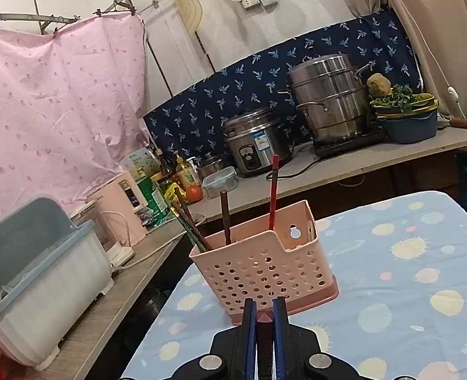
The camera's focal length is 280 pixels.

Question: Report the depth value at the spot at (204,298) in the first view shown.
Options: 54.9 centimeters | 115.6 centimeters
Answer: 54.9 centimeters

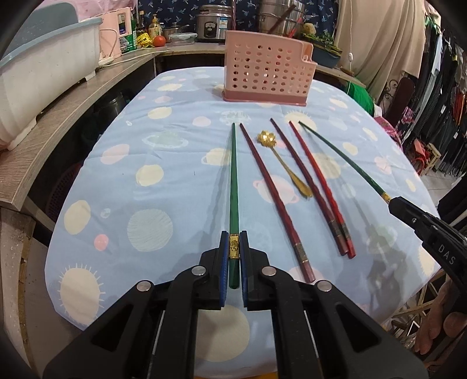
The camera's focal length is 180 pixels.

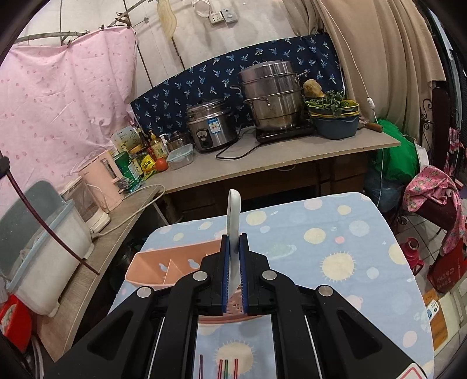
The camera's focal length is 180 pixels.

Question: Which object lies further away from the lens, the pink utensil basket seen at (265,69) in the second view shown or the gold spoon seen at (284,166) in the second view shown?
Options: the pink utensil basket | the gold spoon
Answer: the pink utensil basket

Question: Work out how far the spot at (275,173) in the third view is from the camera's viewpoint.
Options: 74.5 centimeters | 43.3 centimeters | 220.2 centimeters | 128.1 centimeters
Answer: 74.5 centimeters

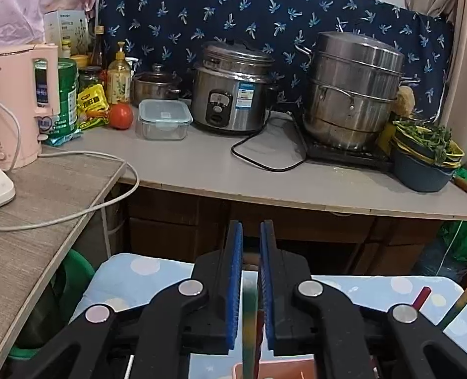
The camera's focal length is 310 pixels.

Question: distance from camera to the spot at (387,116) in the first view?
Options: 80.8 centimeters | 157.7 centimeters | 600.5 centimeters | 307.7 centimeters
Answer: 80.8 centimeters

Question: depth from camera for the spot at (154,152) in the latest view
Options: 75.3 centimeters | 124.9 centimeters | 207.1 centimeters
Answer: 75.3 centimeters

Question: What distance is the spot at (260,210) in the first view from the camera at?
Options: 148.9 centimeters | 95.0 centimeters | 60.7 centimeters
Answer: 95.0 centimeters

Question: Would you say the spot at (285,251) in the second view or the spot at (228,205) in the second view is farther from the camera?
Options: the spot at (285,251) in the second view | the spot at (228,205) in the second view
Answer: the spot at (228,205) in the second view

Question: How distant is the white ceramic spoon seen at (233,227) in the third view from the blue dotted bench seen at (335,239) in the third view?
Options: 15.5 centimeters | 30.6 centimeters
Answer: 30.6 centimeters

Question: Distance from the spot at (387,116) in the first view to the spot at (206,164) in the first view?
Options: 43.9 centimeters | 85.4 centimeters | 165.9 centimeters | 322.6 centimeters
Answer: 85.4 centimeters

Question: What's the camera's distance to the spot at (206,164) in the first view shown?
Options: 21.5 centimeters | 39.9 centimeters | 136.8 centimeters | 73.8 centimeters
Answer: 136.8 centimeters

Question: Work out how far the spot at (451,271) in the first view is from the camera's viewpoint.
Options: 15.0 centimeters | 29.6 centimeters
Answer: 29.6 centimeters

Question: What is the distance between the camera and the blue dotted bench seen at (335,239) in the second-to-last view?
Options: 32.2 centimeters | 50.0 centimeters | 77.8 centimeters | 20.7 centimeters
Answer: 32.2 centimeters

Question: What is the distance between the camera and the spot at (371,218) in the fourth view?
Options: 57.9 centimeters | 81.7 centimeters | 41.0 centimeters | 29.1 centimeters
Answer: 81.7 centimeters

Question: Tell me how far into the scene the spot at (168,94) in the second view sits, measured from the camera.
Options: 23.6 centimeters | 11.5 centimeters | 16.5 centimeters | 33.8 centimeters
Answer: 33.8 centimeters

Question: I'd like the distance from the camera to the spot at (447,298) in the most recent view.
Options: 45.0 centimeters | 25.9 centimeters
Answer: 45.0 centimeters

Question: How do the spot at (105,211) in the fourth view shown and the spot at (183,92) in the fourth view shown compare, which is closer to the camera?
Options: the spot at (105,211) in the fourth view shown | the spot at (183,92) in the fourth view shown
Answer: the spot at (105,211) in the fourth view shown

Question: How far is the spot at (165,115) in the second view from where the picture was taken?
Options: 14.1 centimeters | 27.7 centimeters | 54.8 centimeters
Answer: 27.7 centimeters

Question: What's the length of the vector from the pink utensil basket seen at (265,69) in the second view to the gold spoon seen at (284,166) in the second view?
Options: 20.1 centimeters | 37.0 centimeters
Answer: 20.1 centimeters

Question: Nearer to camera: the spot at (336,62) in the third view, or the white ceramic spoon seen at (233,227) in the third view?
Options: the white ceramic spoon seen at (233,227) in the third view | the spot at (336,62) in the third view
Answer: the white ceramic spoon seen at (233,227) in the third view

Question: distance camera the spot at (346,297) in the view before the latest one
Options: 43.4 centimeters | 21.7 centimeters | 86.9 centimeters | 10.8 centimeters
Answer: 21.7 centimeters

